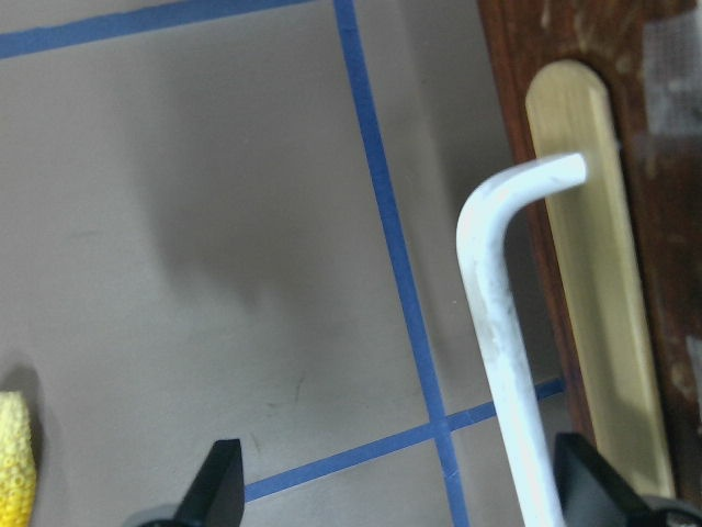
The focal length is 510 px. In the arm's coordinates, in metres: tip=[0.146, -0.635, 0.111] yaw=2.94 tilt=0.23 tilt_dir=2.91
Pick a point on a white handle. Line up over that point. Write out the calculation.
White handle: pixel (524, 183)
Going straight down, the gripper lands at: (329, 347)
Error right in the picture ≈ 0.035 m
Error up in the picture ≈ 0.081 m
Picture right, in the arm's axes = (cos(yaw), sin(yaw)) = (cos(2.94), sin(2.94)) = (-0.980, 0.200)
Picture up, in the arm's axes = (-sin(yaw), cos(yaw)) = (-0.200, -0.980)
Move = error right × picture right + error up × picture up = 0.035 × (-0.980, 0.200) + 0.081 × (-0.200, -0.980) = (-0.051, -0.072) m
New position = tip + move = (0.146, -0.635) + (-0.051, -0.072) = (0.095, -0.707) m
Distance to move = √((-0.051)² + (-0.072)²) = 0.088 m
Lined up before the move (within 0.02 m)? 0.088 ≥ 0.02, so no
